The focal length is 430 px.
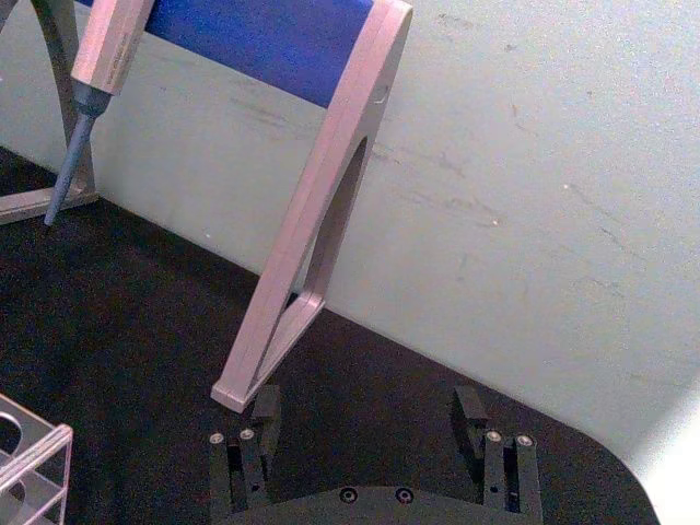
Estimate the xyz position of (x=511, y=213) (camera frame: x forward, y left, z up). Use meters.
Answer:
(0.374, -0.142, 0.043)

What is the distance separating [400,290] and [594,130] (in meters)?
0.213

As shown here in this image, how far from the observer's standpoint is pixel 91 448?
246 millimetres

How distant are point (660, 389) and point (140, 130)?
1.859 ft

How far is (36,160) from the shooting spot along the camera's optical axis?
19.78 inches

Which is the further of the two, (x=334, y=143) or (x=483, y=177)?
(x=483, y=177)

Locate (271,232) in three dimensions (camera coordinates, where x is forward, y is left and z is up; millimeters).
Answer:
(450, 79, 32)

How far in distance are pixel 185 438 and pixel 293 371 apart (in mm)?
103

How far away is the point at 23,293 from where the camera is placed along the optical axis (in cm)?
32.6

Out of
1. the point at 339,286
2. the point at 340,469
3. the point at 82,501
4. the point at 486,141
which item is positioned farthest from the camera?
the point at 339,286

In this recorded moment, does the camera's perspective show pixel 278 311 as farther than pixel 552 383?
No

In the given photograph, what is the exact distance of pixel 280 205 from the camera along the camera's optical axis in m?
0.436

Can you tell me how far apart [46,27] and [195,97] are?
0.408 feet

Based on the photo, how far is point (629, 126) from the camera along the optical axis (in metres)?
0.329

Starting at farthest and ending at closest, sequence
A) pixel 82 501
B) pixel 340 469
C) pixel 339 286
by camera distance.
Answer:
pixel 339 286 > pixel 340 469 > pixel 82 501

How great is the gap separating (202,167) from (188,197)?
3.9 cm

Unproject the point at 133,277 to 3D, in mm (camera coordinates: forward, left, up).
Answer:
(386, 192, -13)

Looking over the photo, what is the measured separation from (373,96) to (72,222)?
33.8cm

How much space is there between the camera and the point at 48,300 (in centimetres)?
32.9

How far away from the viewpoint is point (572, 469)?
0.369 meters

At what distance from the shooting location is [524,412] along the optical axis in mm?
409

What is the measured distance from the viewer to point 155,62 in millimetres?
419

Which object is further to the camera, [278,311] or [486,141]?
[486,141]
